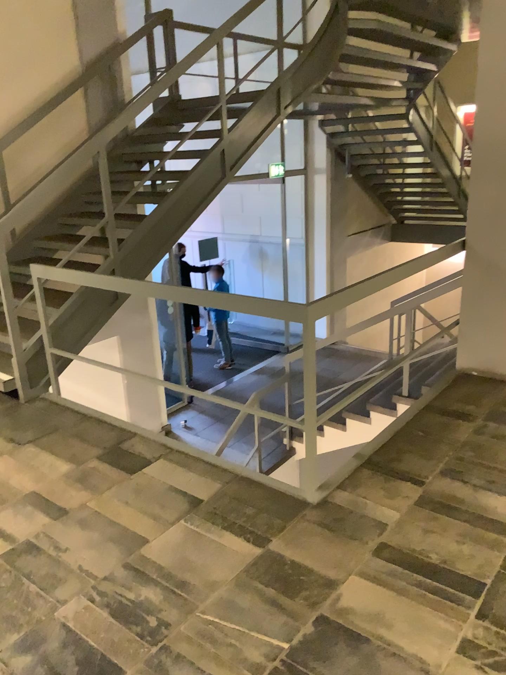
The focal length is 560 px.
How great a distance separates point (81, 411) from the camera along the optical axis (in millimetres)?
3475

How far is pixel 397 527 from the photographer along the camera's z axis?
90.5 inches

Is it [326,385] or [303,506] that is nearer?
[303,506]

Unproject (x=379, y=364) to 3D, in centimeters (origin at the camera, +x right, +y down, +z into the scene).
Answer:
(68, 18, 301)

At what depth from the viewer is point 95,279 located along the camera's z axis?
3023 millimetres

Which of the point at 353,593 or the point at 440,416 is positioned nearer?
the point at 353,593

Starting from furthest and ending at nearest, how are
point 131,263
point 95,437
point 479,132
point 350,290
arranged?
point 131,263 > point 479,132 > point 95,437 > point 350,290

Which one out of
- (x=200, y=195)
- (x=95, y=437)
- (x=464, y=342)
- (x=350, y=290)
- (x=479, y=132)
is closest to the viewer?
(x=350, y=290)

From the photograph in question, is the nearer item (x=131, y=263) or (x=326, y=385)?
(x=326, y=385)

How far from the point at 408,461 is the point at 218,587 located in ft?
3.95

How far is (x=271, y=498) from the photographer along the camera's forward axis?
2549 mm

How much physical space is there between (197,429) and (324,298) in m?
1.19

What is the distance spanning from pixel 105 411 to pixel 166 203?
1790 millimetres

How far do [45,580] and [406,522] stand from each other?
144cm

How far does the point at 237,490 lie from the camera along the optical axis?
8.59 ft

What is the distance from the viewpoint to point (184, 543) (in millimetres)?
2271

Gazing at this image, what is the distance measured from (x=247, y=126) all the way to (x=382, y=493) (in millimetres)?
3330

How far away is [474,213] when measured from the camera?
11.8 ft

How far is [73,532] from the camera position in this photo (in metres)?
2.36

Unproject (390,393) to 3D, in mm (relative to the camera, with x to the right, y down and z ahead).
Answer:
(776, 352, 3145)

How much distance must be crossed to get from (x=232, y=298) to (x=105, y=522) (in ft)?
3.72

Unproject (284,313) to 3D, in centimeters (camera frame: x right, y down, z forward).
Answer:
(14, -7, 241)

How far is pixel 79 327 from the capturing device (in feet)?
13.0
